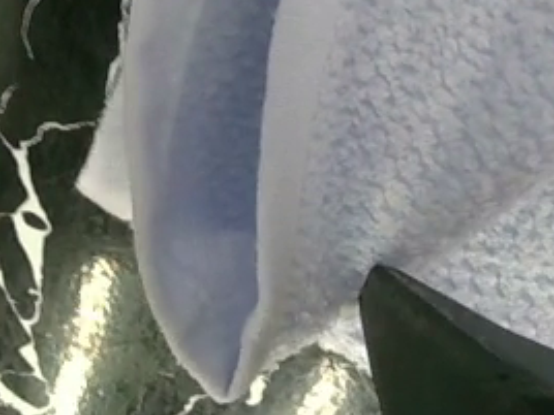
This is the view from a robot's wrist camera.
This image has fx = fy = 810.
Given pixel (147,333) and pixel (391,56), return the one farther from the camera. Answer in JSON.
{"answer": "pixel (147,333)"}
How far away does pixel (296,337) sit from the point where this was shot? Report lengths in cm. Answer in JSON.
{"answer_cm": 15.5}
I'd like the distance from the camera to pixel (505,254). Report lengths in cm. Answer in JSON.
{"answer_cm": 15.2}
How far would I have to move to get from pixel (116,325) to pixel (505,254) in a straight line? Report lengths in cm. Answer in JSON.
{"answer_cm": 10.4}
